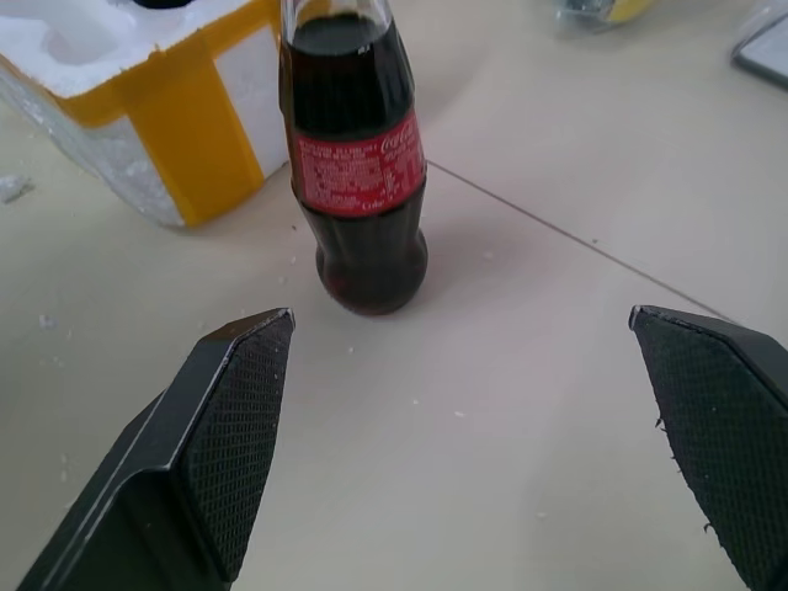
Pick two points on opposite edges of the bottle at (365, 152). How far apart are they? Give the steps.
Physical size ~ 4.9 cm
Edge pixels: (292, 163), (420, 144)
Apparent size = sqrt((420 - 292)**2 + (163 - 144)**2) = 129 px
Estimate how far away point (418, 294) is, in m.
0.265
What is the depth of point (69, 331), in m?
0.261
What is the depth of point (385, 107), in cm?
16.6
